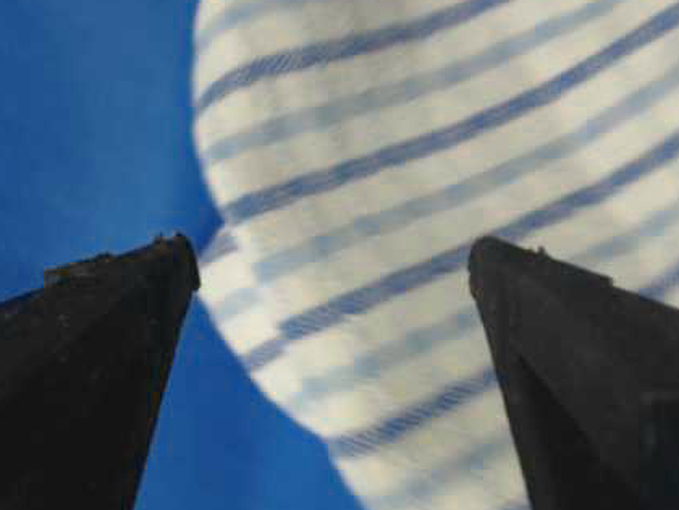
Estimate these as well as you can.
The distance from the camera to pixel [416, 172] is 0.252 m.
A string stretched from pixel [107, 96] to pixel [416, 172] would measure 0.076 m.
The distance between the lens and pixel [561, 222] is 0.252 m.
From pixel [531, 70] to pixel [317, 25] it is 0.053 m.
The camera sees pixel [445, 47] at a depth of 0.253 m.
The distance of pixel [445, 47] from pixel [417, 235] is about 0.046 m.
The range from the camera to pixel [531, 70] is 0.253 m.
